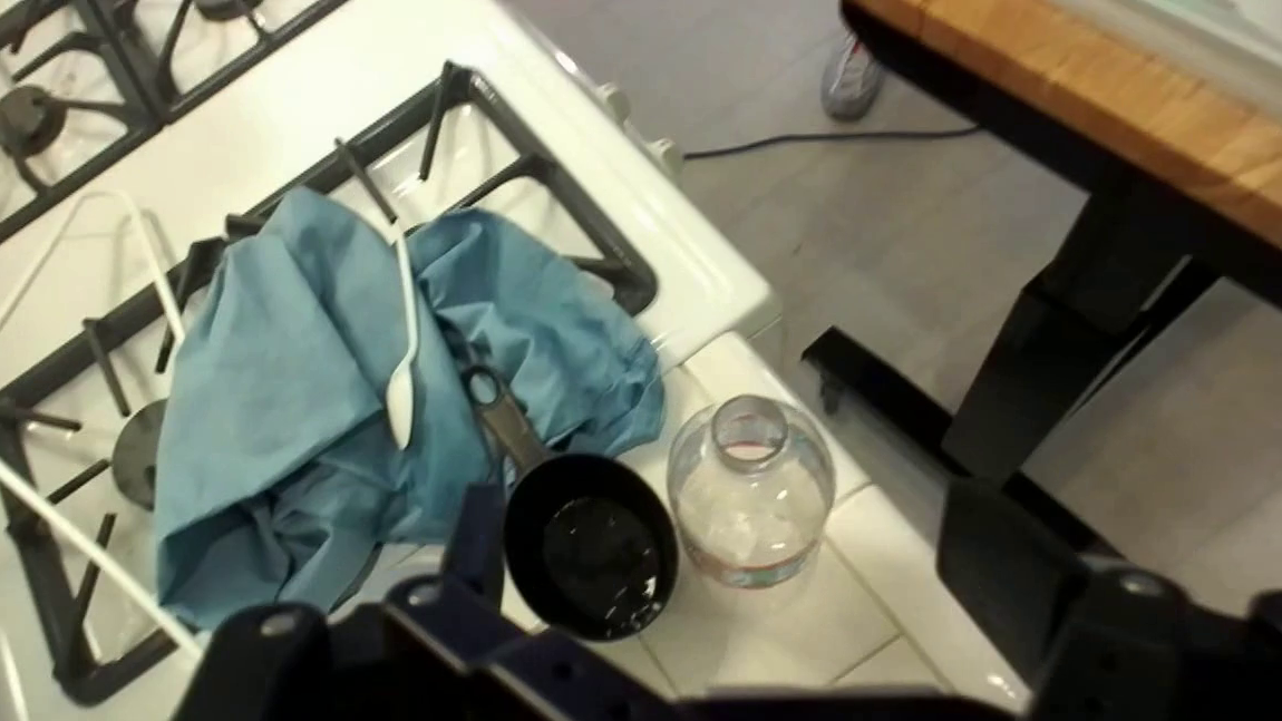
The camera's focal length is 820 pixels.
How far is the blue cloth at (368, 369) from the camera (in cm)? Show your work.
Physical size ≈ 26.6 cm
Edge pixels: (158, 479), (570, 264)
Size in pixels = √((570 - 158)² + (479 - 264)²) = 465 px
Distance from the camera = focal length · physical size / size in pixels = 820 · 26.6 / 465 = 46.9 cm
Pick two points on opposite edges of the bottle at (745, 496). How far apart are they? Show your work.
Physical size ≈ 6.1 cm
Edge pixels: (667, 471), (824, 523)
Size in pixels = √((824 - 667)² + (523 - 471)²) = 165 px
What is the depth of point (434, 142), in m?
0.590
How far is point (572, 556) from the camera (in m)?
0.463
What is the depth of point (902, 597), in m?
0.421
